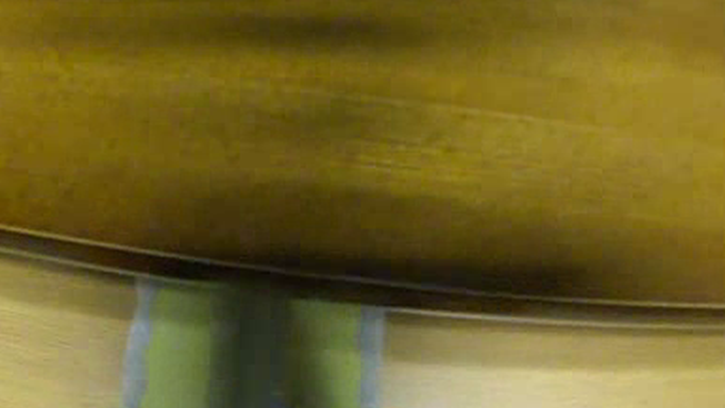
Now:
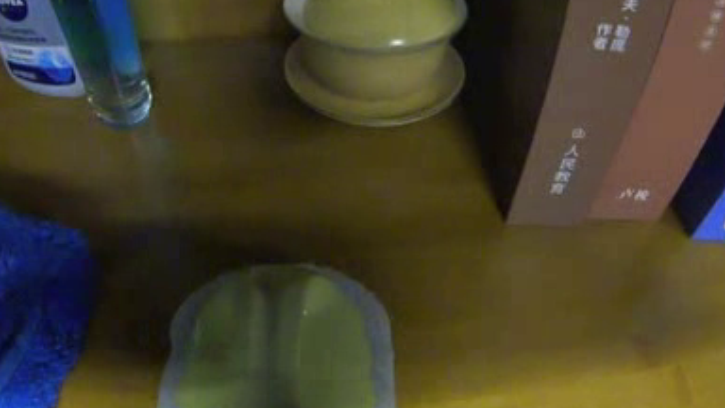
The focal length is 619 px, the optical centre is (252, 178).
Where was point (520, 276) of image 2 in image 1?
out of view
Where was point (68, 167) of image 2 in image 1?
out of view
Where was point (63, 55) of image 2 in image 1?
out of view
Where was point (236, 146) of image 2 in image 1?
out of view
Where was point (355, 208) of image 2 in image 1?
out of view
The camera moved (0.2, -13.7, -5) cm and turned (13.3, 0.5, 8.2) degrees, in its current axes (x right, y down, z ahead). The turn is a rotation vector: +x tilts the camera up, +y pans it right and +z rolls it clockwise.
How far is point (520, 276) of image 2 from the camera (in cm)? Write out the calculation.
In image 1: out of view, so can't triangulate
Estimated depth ≈ 22.4 cm
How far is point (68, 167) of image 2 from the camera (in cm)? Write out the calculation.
In image 1: out of view, so can't triangulate
Estimated depth ≈ 29.4 cm
